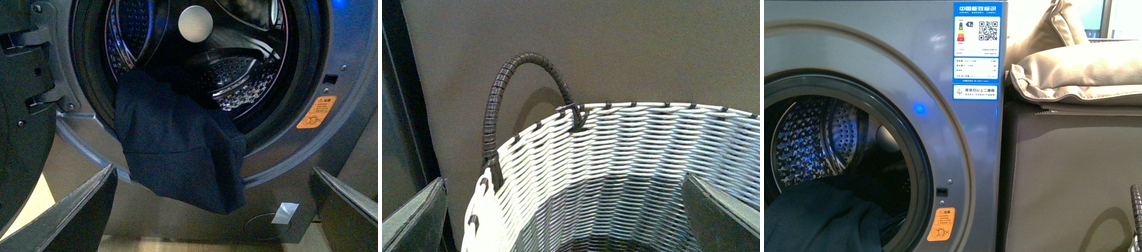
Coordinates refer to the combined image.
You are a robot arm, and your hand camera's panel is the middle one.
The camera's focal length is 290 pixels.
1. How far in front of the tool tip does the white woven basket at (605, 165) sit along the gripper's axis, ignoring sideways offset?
23 cm.
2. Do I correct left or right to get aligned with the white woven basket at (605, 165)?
Right.
